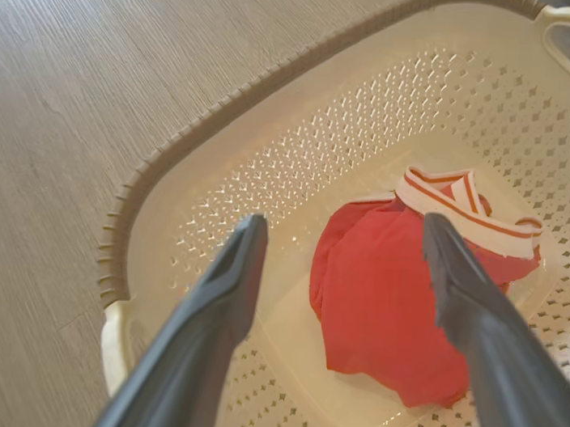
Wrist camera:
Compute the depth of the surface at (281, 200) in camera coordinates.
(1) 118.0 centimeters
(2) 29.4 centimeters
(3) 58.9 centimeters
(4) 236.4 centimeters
(2) 29.4 centimeters
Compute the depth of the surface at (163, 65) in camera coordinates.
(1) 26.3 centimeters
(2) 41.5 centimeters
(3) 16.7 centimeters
(2) 41.5 centimeters
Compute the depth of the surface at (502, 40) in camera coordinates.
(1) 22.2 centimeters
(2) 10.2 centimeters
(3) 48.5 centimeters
(1) 22.2 centimeters
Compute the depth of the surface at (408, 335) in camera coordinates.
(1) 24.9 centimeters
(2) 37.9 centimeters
(1) 24.9 centimeters
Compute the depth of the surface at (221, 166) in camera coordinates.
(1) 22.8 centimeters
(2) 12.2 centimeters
(1) 22.8 centimeters
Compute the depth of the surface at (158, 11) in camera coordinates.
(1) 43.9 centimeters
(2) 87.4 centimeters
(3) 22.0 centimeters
(1) 43.9 centimeters
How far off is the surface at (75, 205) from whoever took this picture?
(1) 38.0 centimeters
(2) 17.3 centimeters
(1) 38.0 centimeters
